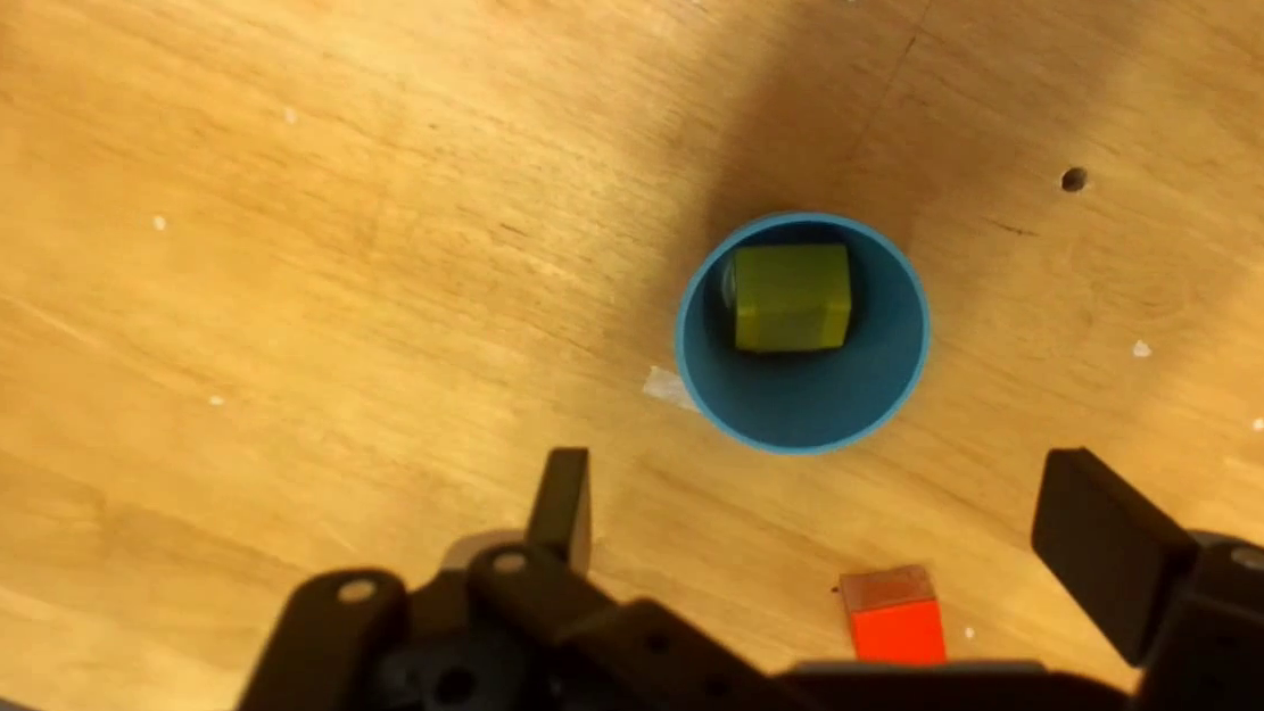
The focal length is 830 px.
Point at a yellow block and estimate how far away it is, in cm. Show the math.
Pixel: (793, 297)
Endpoints: (727, 300), (852, 296)
Span in pixels = sqrt((852 - 727)**2 + (300 - 296)**2) = 125 px
Actual span ~ 4.7 cm
Depth = focal length * actual span / span in pixels = 830 * 4.7 / 125 = 31.2 cm
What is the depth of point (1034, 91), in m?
0.314
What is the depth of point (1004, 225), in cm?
33.2
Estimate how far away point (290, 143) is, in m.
0.338
